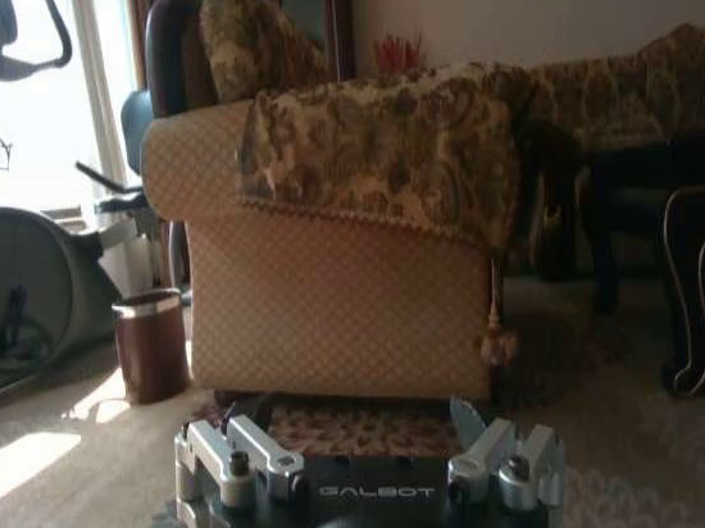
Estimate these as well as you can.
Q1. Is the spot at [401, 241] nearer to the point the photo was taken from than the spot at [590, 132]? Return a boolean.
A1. true

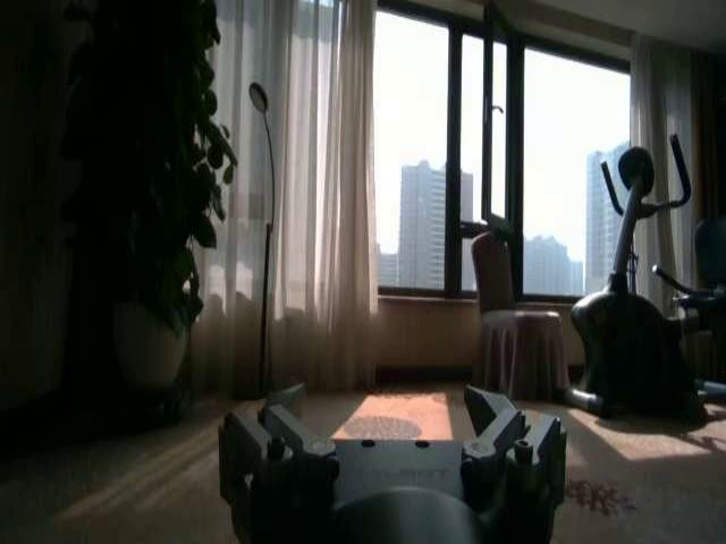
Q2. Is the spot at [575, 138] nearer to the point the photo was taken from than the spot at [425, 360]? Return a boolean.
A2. false

